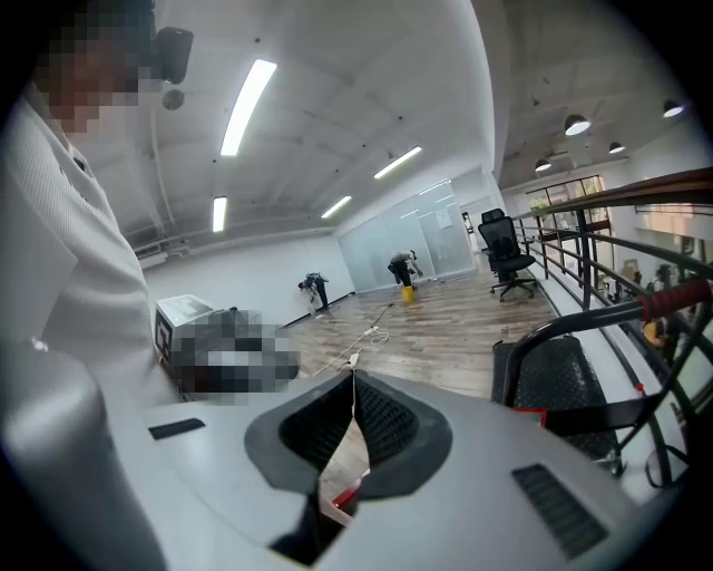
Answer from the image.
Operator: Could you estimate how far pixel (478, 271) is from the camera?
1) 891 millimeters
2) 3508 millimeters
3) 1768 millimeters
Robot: 2
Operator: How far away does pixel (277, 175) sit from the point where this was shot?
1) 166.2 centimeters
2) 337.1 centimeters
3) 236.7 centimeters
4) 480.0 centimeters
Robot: 2
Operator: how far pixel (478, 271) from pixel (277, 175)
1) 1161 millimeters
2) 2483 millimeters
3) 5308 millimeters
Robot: 3
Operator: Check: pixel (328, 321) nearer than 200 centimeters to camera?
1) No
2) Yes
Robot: 1
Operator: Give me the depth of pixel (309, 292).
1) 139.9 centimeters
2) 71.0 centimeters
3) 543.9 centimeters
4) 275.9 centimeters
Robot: 3
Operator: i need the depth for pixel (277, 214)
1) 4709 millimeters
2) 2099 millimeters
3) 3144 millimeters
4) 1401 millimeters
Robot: 1
